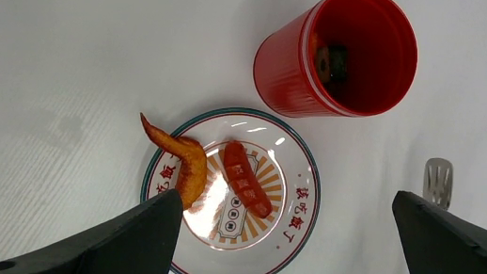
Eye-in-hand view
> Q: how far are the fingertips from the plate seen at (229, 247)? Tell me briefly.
Looks like 29.6 cm.
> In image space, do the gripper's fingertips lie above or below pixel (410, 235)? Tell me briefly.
The gripper's fingertips appear above pixel (410, 235) in the image.
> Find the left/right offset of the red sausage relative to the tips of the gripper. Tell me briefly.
Approximately 5.5 cm left.
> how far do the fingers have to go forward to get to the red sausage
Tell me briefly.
Approximately 15.1 cm.
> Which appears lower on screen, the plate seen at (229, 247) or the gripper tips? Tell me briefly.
The plate seen at (229, 247) is lower in the photo.
